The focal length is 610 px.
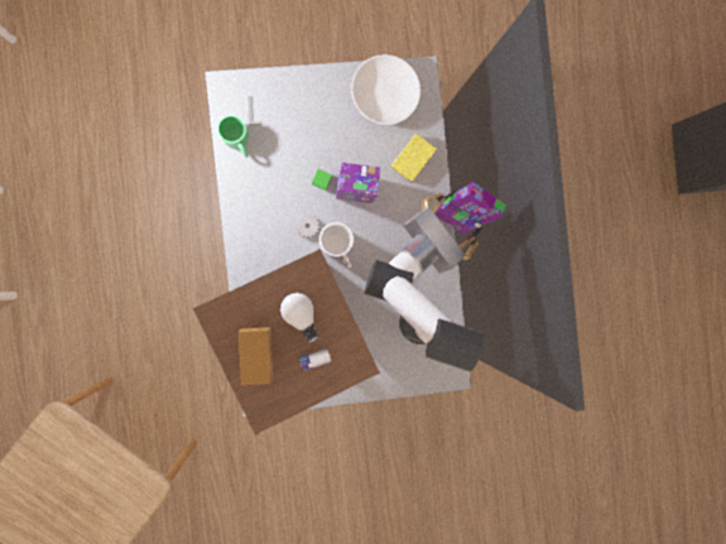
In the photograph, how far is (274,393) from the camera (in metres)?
1.067

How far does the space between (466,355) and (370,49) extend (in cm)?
155.8

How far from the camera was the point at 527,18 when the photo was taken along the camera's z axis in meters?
1.367

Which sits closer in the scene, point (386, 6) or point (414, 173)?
point (414, 173)

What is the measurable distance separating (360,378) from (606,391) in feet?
5.458

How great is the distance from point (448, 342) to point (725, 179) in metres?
1.563

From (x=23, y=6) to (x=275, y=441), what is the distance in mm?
1816

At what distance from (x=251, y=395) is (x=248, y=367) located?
7.7 cm

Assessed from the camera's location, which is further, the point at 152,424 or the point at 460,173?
the point at 152,424

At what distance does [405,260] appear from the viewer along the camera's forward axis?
1.346m

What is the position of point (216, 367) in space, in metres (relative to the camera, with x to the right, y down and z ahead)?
(-0.542, 0.356, 2.282)

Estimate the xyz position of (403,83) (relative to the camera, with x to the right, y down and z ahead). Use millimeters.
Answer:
(105, -487, 1591)

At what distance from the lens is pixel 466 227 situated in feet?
5.001

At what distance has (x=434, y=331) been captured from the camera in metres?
1.182

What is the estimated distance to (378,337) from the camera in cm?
159.3

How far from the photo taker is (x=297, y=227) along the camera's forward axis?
1.559 m

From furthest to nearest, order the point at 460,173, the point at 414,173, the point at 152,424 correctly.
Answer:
the point at 152,424, the point at 460,173, the point at 414,173

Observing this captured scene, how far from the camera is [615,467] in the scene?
2.404 m

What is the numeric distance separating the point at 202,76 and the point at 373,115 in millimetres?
988

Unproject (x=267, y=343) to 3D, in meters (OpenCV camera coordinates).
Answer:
(-0.158, 0.119, 1.014)

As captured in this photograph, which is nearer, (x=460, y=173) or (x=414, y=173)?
(x=414, y=173)

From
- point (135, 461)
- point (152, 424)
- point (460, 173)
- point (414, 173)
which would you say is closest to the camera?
point (414, 173)

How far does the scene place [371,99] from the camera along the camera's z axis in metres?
1.590
